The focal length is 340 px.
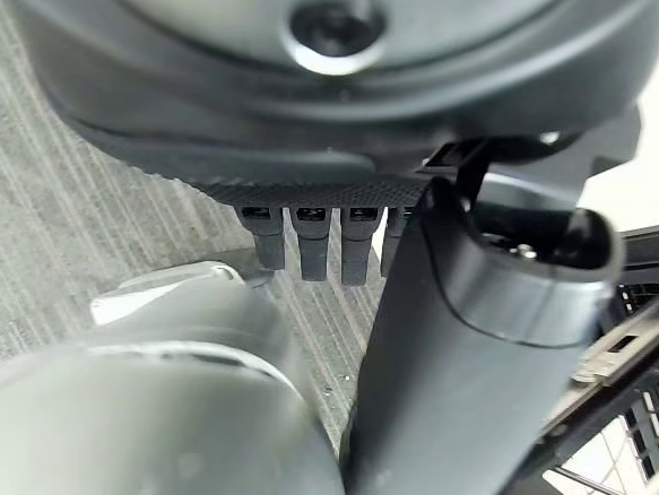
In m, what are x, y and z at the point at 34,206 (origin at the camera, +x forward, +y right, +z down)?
(0.558, -0.466, -0.064)

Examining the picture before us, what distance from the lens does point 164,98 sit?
52mm

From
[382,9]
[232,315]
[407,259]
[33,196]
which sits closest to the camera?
[382,9]

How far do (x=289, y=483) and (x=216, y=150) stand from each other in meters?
0.067

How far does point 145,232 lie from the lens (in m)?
0.586

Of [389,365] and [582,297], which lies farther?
[389,365]

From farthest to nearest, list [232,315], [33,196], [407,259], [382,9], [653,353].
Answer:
[33,196]
[653,353]
[232,315]
[407,259]
[382,9]

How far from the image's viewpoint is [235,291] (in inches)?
6.04

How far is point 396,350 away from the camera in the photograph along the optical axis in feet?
0.226

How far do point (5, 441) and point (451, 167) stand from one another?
98mm

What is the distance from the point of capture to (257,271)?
617 millimetres

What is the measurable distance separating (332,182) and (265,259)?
0.092m

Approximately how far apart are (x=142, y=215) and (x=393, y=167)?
613 millimetres

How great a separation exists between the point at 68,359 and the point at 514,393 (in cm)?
10.0

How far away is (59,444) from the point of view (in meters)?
0.060

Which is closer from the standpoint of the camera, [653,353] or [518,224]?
[518,224]

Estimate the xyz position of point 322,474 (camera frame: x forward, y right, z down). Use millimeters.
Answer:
(78, -2, 54)

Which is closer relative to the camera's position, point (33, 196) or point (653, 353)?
point (653, 353)

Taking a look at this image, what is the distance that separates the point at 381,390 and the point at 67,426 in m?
0.062

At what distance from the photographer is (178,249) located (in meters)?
0.594

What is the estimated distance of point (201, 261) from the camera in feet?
1.881

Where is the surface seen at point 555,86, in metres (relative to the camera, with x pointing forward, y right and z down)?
(0.049, 0.032, -0.023)

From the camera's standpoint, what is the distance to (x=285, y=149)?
0.060 m
